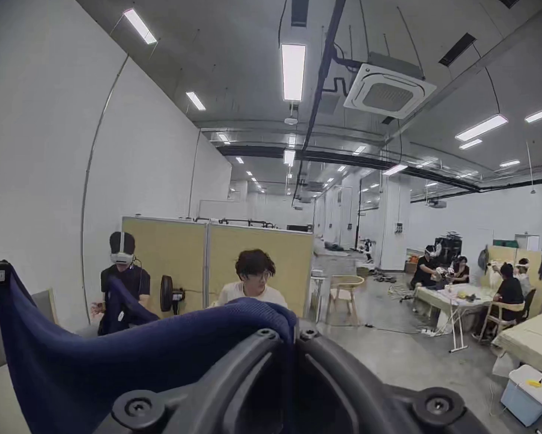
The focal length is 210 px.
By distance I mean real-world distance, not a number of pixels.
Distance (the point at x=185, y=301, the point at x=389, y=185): 7.22 meters
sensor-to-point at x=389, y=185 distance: 6.69 meters
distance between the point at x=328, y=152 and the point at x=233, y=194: 3.35 meters
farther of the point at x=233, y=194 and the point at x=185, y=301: The point at x=233, y=194
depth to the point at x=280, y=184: 7.03 meters
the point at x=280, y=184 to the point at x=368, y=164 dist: 2.98 meters
